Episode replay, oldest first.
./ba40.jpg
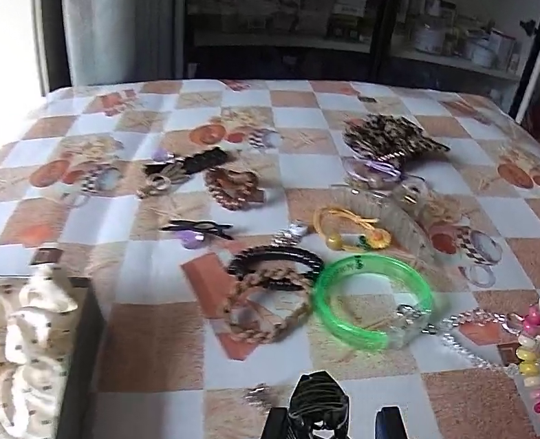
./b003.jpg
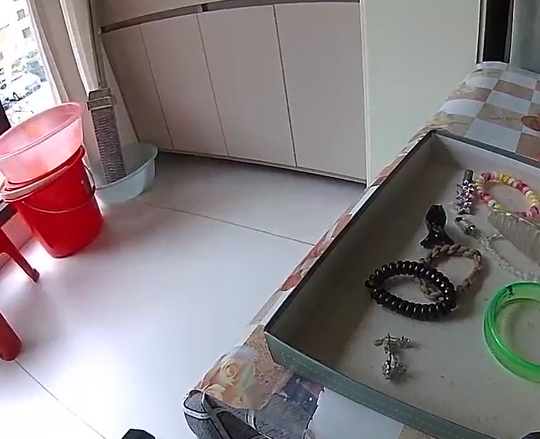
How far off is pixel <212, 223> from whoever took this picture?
The distance between the lens and pixel <212, 223> is 139.7 centimeters.
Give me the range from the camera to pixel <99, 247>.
The distance from the camera to pixel <99, 247> comes out to 144.4 centimeters.
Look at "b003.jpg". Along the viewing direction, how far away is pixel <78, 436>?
Pixel <78, 436> appears at a camera distance of 87.5 centimeters.
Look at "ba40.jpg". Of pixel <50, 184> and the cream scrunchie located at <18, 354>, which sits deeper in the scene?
Comparing pixel <50, 184> with the cream scrunchie located at <18, 354>, the object at greater depth is pixel <50, 184>.
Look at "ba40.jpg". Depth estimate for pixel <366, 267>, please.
Looking through the camera, pixel <366, 267> is about 29.6 centimeters away.
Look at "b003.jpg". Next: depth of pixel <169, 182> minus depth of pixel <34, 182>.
The extra depth of pixel <169, 182> over pixel <34, 182> is 40.8 centimeters.
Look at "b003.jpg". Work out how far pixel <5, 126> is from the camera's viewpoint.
The camera depth at pixel <5, 126> is 142.9 centimeters.
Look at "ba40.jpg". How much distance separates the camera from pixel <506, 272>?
The depth of pixel <506, 272> is 30.6 centimeters.
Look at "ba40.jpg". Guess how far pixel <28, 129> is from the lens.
Pixel <28, 129> appears at a camera distance of 49.2 centimeters.
